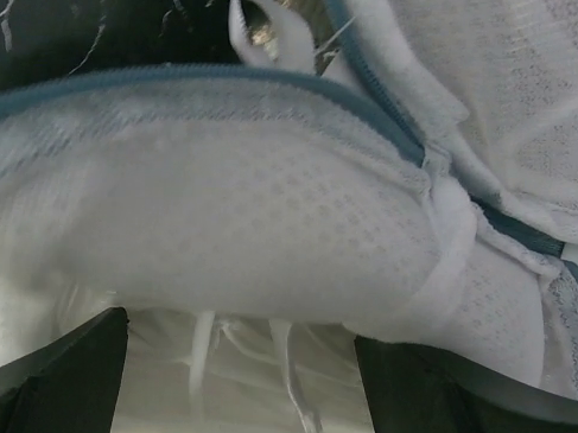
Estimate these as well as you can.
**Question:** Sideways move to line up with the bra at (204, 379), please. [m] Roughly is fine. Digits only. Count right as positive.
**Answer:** -0.01

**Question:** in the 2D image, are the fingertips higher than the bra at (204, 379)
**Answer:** yes

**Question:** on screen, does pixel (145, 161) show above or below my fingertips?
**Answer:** above

